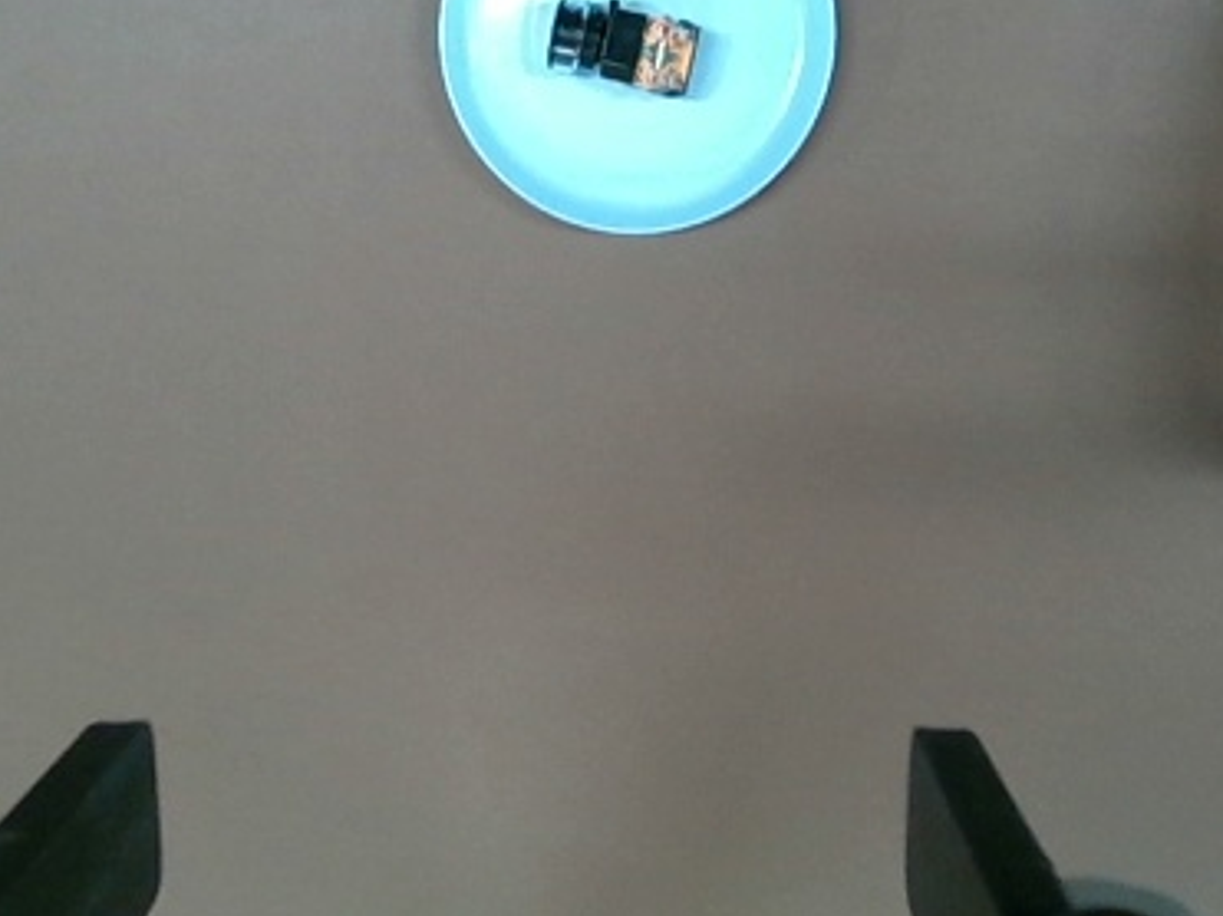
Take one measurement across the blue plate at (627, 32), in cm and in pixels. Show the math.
Actual size ≈ 18.4 cm
Opposite edges: (443, 32), (835, 32)
Size in the image = 835 - 443 = 392 px
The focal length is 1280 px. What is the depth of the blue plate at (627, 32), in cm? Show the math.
Distance from the camera = focal length · actual size / size in the image = 1280 · 18.4 / 392 = 60.1 cm
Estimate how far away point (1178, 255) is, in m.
0.62
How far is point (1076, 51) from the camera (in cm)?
60.7
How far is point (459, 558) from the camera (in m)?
0.67
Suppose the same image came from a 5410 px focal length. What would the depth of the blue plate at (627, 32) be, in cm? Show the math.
Distance from the camera = focal length · actual size / size in the image = 5410 · 18.4 / 392 = 253.9 cm
